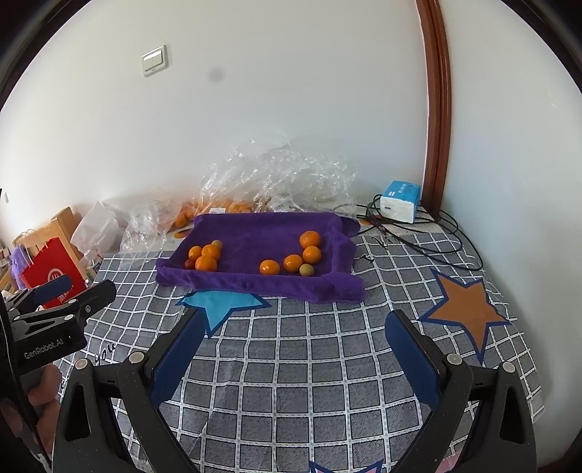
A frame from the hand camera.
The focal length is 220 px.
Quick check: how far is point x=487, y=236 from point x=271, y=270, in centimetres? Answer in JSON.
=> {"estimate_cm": 50.4}
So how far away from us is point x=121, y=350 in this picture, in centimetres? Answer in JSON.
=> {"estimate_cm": 26.6}
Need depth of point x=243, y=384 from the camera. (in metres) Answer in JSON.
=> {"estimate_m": 0.237}
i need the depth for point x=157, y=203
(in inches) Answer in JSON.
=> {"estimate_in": 21.4}
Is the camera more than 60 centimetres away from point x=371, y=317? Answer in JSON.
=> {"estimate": false}
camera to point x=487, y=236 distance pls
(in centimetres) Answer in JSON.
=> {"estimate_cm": 38.9}
